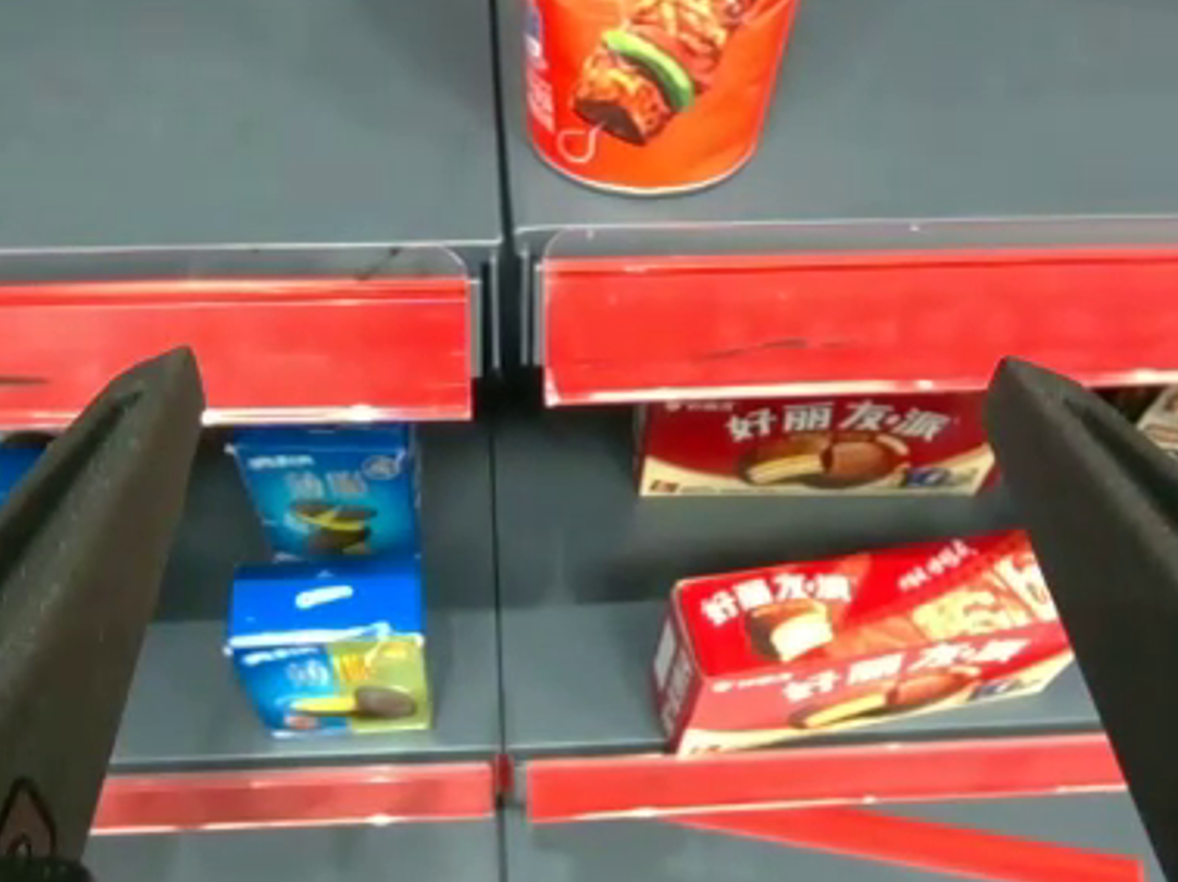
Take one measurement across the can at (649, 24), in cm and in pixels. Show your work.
Real span ≈ 6.4 cm
Opposite edges: (525, 24), (790, 24)
Span in the image = 790 - 525 = 265 px
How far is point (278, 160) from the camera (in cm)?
28.1
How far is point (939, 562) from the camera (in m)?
0.538
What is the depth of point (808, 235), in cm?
26.5
